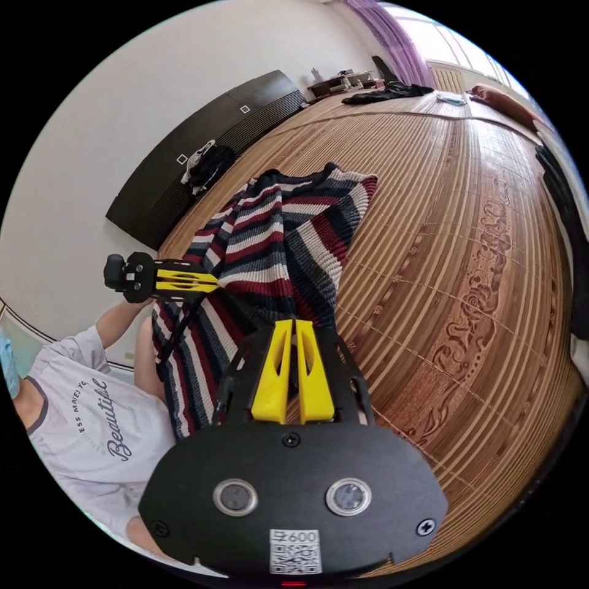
**How far apart are point (199,407) and point (163,229) in real space, point to point (cm)? Just the number.**
175.7

**If I'm looking through this camera, how far away is point (156,332) (cm)? Just the number.**
49.4

**distance from camera to point (353,275) (cm)? Just the number.**
23.1

**How far does point (163,229) lie from the point of view of this shot (cm)? Just the number.**
132.3

**Between point (210,176) and point (353,275), how far is it (cm)? Just the number.**
126.9

**Tell me how much more distant point (210,176) is than point (381,164). Answer in cm. Just the number.**
65.7

**For this image, determine the depth of point (193,425). Answer in cm. Just the number.**
25.8

